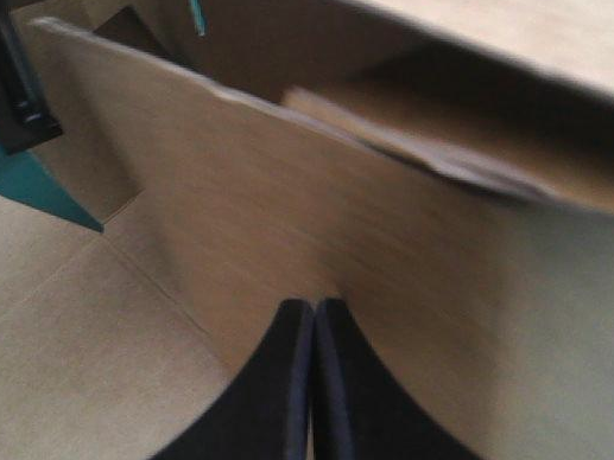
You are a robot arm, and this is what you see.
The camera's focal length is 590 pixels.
Camera distance of pixel (386, 457)? (in mm) -> 70
From the camera's viewpoint, is pixel (277, 368) closer in than pixel (134, 449)? True or false? -> True.
What's the camera depth reading for pixel (291, 336)? (in mm) -> 102
What is the depth value of pixel (314, 372)? (in mm) -> 103
How far away does pixel (245, 420) sit from the point where this was shot? (in mm) -> 78
Depth estimate for pixel (120, 417), please. (in mm) -> 295
How far is pixel (314, 372) located from pixel (120, 417)? (in mm) -> 223
